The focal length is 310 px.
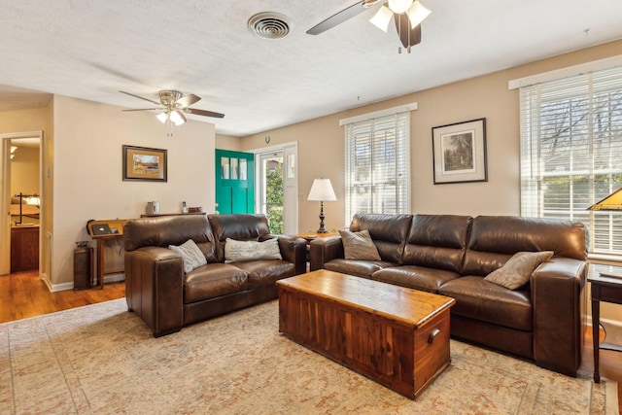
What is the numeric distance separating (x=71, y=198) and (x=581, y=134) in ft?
19.1

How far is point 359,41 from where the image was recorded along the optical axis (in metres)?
2.66

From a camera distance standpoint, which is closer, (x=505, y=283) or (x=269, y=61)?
(x=505, y=283)

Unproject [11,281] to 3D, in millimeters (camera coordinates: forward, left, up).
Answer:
(4398, 4315, -1063)

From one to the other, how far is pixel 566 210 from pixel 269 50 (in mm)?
3197

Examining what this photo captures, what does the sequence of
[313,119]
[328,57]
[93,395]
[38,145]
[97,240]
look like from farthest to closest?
[38,145] → [313,119] → [97,240] → [328,57] → [93,395]

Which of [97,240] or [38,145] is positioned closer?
[97,240]

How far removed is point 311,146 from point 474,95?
8.48ft

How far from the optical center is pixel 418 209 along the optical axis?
3984 mm

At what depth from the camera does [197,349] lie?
232 centimetres

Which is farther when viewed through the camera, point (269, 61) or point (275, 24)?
point (269, 61)

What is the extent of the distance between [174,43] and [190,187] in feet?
9.55

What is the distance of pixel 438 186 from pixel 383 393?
8.83 feet

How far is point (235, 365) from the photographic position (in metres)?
2.08

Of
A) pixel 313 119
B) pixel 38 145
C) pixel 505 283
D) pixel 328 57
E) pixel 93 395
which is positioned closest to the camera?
pixel 93 395

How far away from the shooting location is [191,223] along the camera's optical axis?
3.45m

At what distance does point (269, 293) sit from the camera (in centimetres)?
328

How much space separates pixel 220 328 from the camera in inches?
105

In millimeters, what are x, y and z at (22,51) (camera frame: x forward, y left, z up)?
(2746, 2589, 1397)

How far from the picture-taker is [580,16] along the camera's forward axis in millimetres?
2330

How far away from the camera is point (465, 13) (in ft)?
7.44

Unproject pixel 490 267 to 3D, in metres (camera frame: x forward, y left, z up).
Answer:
(2.68, -1.57, -0.53)

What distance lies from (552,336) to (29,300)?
5.07 meters
